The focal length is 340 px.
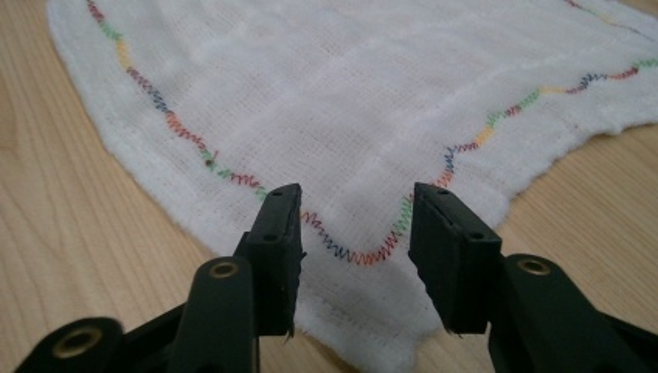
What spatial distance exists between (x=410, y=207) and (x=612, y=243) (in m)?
0.08

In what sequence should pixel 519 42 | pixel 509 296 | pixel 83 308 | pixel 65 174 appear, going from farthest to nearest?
pixel 519 42 → pixel 65 174 → pixel 83 308 → pixel 509 296

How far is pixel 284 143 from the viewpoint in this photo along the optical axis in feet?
0.47

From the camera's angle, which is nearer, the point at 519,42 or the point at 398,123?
the point at 398,123

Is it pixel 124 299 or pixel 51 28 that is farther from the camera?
pixel 51 28

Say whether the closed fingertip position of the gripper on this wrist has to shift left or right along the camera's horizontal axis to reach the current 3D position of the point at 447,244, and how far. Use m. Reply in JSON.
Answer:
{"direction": "right", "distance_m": 0.017}

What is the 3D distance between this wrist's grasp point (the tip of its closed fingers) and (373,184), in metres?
0.03

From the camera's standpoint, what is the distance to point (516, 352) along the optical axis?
60mm

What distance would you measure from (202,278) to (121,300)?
0.07 metres

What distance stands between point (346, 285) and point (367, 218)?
27 mm

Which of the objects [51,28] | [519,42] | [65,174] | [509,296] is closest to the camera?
[509,296]

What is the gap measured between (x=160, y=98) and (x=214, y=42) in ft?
0.13

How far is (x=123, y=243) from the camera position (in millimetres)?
119

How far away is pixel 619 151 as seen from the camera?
15.4 centimetres

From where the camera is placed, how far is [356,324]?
113 millimetres

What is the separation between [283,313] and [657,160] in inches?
7.21

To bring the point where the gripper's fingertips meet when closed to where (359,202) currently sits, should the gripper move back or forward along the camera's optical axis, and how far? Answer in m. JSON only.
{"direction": "forward", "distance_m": 0.021}

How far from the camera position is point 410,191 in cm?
13.7

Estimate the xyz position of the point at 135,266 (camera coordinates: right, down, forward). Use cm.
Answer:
(-6.6, 2.8, 11.6)

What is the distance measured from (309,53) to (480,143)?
0.298 ft

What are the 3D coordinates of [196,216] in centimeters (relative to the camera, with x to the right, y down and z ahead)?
(-4.9, 1.1, 12.6)

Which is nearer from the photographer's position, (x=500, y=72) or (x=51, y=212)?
(x=51, y=212)

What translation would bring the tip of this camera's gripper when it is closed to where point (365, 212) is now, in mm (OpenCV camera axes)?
(6, 4, 19)

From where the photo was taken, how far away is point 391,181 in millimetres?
139

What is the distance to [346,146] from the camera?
14.4 cm

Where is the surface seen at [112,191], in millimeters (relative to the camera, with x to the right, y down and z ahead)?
(-82, 2, 128)

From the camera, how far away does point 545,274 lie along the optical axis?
63 mm
